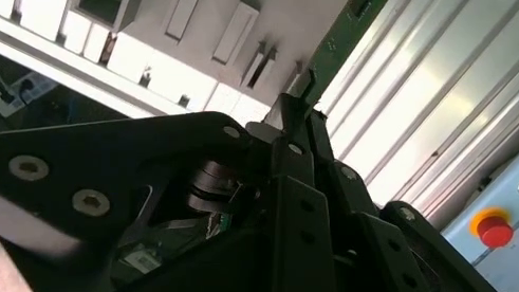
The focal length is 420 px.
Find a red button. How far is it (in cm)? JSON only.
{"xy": [495, 232], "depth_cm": 38.2}
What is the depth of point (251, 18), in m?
0.331
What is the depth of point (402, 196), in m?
0.440
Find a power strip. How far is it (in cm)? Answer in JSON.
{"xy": [32, 94], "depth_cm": 130.8}
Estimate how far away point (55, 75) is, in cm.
38.2
